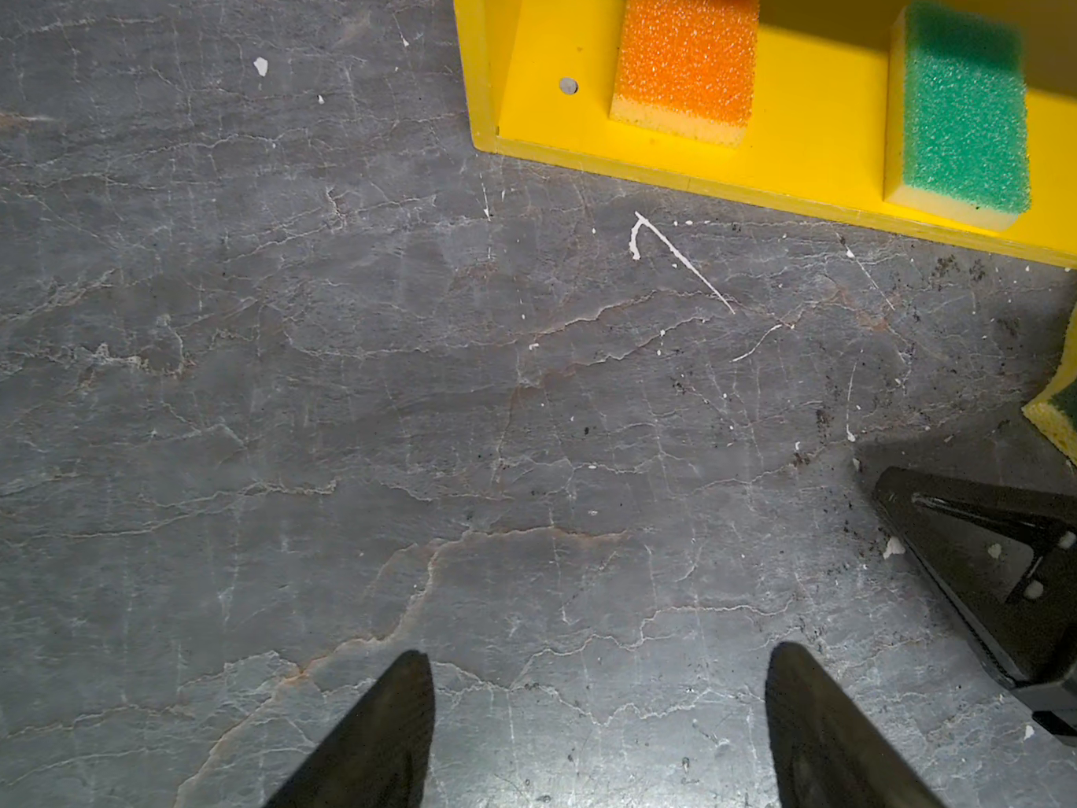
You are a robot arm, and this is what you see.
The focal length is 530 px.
(1) Seen from in front of a backlit sign showing this photo, does the orange sponge located at (690, 25) appear to the right or left of the bright green sponge located at (963, 108)?
Solution: left
(2) From the camera's view, would pushing the orange sponge located at (690, 25) on its right side make it slide toward the bright green sponge located at (963, 108)?
Solution: no
